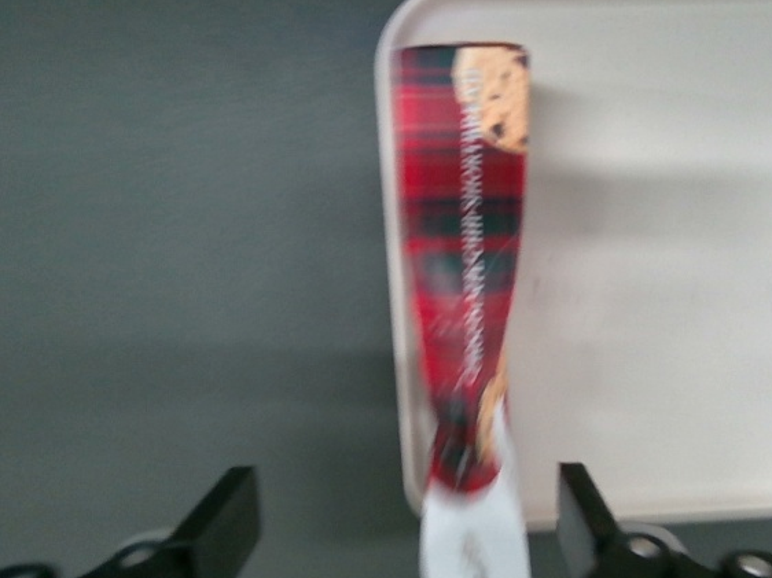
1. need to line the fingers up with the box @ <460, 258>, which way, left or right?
right
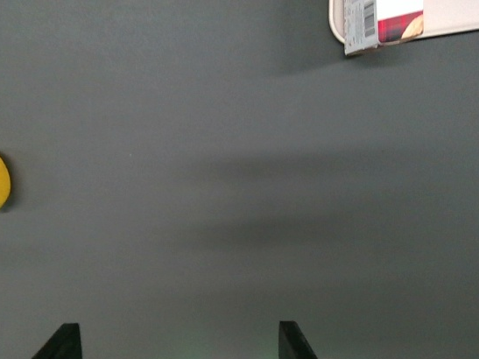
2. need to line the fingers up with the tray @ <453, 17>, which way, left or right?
right
